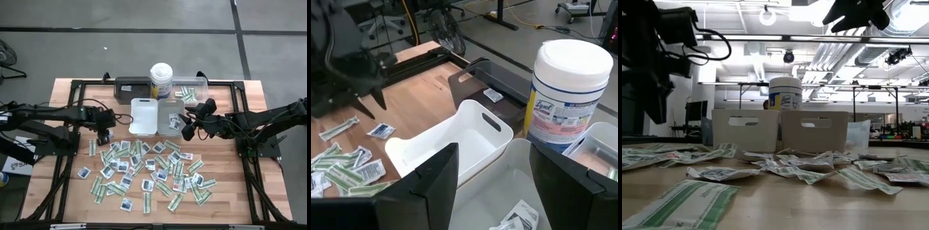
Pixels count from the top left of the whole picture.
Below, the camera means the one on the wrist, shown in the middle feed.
Checking the grey tray located at (512, 172) against point (463, 7), the one with less depth is the grey tray located at (512, 172).
The distance between the lens and point (582, 15) is 3054 mm.
Measured from the camera, the closer of point (464, 155) and point (336, 39) is point (336, 39).
